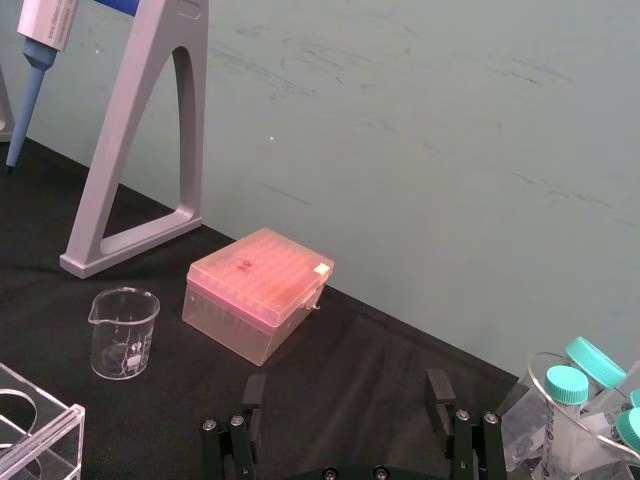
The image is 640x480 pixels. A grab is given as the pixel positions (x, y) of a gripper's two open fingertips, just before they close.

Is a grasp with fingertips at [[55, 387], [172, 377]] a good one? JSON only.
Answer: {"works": false, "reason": "slips"}

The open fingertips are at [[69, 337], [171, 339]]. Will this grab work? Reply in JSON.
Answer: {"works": true}

